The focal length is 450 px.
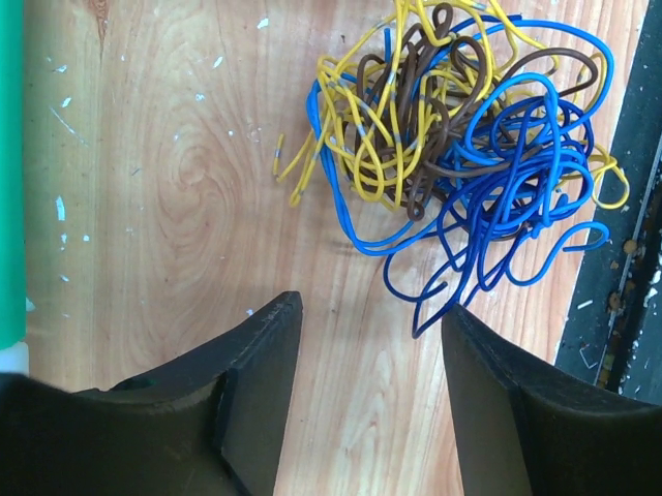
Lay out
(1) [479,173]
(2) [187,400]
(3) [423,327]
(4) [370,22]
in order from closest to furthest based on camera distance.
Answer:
(2) [187,400] < (1) [479,173] < (4) [370,22] < (3) [423,327]

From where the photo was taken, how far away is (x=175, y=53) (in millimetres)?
164

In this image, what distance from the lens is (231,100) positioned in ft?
0.551

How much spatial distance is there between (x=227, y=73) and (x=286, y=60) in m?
0.022

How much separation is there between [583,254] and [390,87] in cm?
13.6

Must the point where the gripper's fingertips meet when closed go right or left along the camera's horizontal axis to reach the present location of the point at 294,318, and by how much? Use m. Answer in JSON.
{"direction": "left", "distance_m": 0.025}

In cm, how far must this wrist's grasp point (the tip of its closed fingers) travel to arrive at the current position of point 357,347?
4.8

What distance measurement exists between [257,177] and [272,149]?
12 millimetres

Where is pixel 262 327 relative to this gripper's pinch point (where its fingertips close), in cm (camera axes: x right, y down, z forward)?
(-3.0, 0.0, -3.5)

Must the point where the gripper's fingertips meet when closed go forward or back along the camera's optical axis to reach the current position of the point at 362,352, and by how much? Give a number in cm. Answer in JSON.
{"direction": "forward", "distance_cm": 4.3}

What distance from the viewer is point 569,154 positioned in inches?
5.17

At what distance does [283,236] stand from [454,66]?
89 mm

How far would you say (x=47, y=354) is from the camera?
18.5 cm

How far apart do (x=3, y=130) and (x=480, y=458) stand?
0.509 ft

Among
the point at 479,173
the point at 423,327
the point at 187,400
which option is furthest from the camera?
the point at 423,327

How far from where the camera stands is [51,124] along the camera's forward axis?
167mm

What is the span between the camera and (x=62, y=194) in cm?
17.2

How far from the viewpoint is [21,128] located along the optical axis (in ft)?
0.472

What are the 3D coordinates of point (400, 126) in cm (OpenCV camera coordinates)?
(1.9, -3.3, 12.1)

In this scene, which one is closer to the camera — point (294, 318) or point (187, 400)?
point (187, 400)

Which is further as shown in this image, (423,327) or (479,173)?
(423,327)

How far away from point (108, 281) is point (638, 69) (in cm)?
23.4

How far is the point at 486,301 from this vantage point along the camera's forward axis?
18.9 cm

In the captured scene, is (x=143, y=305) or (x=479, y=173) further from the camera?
(x=143, y=305)

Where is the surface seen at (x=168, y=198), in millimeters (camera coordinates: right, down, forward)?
(-61, -18, 174)

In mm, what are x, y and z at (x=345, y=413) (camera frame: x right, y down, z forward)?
(7, 74, 197)

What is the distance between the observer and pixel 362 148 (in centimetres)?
12.6
